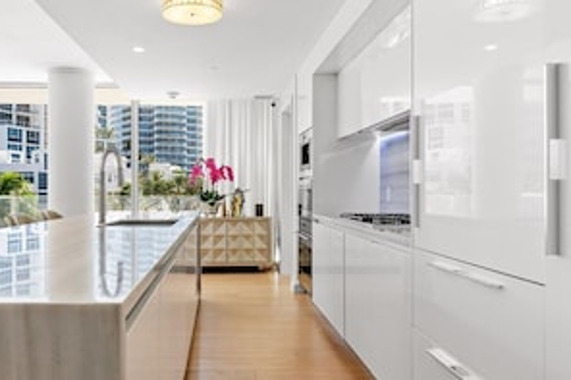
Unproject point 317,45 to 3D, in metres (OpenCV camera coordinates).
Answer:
(0.24, -1.20, 4.74)

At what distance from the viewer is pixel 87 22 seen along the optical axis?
13.6 ft

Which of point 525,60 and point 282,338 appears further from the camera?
point 282,338

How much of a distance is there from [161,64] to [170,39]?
37.5 inches

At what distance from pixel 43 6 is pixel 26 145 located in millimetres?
4497

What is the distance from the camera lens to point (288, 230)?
6.86 metres

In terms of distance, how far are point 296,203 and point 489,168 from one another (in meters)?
4.28

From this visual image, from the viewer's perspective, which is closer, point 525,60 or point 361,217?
point 525,60

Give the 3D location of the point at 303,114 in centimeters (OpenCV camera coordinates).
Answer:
(14, -71, 537)

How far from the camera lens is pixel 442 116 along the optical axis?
6.85 feet

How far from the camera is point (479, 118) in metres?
1.78

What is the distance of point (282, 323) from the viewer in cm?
431

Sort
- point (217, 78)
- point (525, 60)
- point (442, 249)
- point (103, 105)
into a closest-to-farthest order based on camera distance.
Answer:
point (525, 60)
point (442, 249)
point (217, 78)
point (103, 105)

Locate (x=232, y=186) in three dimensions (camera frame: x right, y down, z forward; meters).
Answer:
(-0.82, -0.05, 8.19)

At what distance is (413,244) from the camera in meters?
2.28

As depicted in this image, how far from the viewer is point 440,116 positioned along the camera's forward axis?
2106mm

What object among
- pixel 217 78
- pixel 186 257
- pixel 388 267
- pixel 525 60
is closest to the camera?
pixel 525 60

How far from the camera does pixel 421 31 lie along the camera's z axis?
228 cm

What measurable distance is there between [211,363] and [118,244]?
168cm

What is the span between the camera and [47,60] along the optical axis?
635 centimetres

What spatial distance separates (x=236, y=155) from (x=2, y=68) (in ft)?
10.9

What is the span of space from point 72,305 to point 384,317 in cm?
204

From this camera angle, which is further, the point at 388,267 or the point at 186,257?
the point at 186,257
